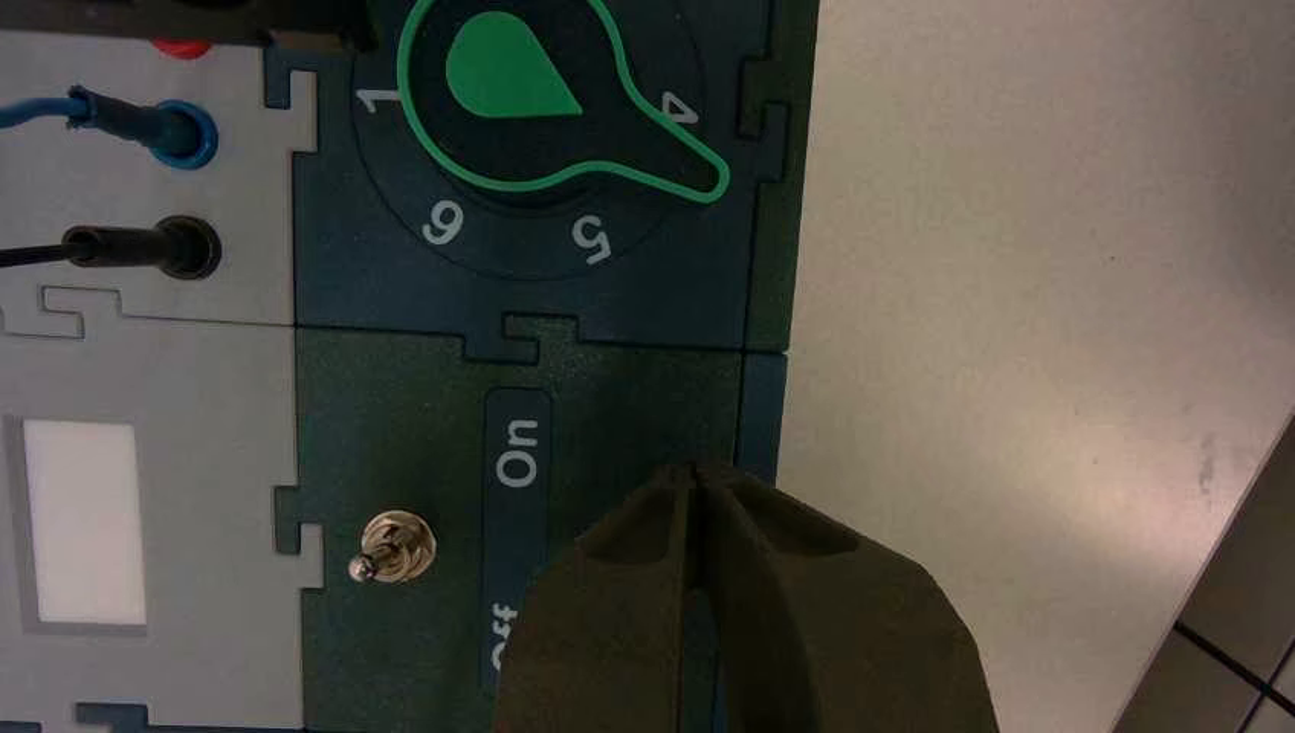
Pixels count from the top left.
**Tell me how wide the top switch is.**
0.017 m.

